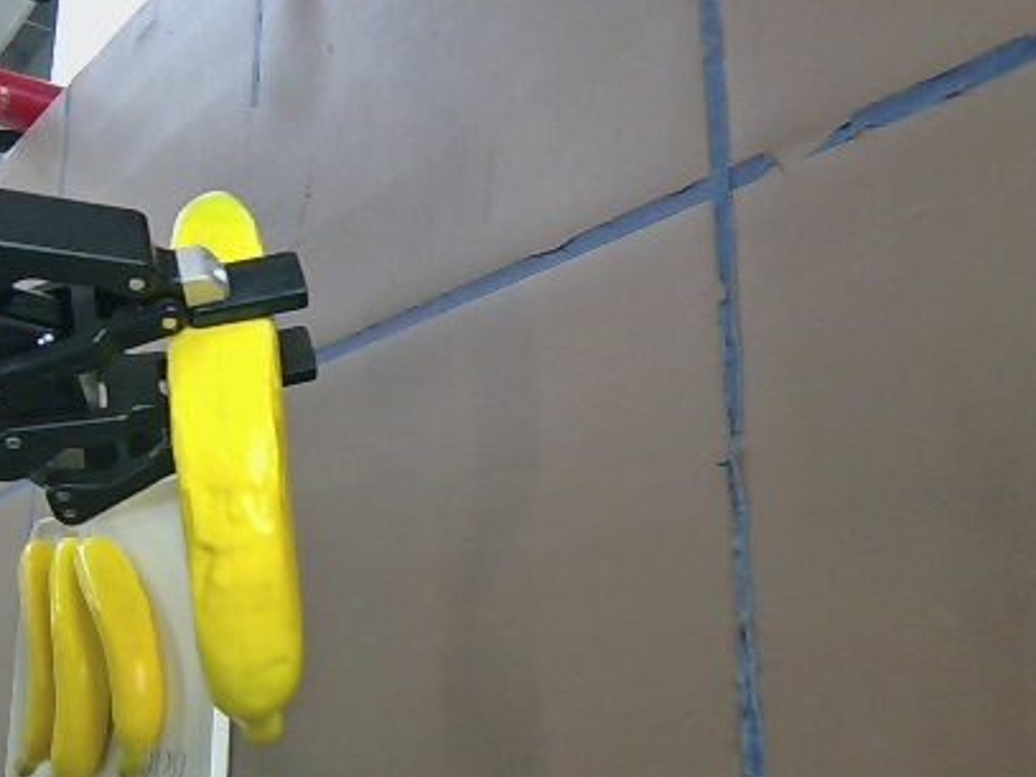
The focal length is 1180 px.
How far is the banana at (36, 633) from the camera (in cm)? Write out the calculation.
True size ≈ 18.3 cm
Edges: (35, 770), (38, 539)
Size in the image = √((38 − 35)² + (770 − 539)²) = 231 px
Depth = focal length × true size / size in the image = 1180 × 18.3 / 231 = 93.5 cm
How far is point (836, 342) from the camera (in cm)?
41.2
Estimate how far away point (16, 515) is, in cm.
110.1
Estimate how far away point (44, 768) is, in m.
0.943
